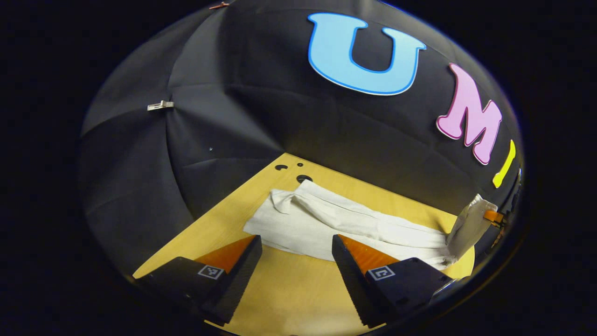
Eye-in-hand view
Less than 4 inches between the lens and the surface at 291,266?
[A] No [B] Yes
[A] No
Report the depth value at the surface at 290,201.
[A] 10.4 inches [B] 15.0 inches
[B] 15.0 inches
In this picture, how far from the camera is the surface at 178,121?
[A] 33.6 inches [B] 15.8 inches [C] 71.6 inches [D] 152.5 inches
[B] 15.8 inches
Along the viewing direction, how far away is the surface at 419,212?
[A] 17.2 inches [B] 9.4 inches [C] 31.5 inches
[A] 17.2 inches
